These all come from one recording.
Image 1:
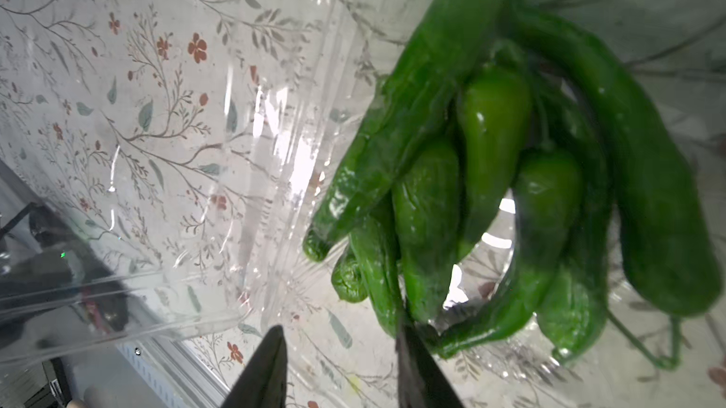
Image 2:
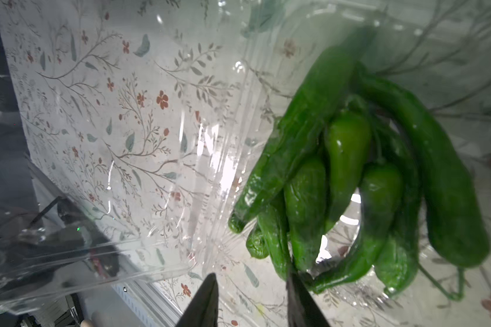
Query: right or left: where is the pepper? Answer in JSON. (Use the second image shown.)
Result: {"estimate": "right"}
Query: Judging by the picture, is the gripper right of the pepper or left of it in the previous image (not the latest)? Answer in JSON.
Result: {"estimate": "left"}
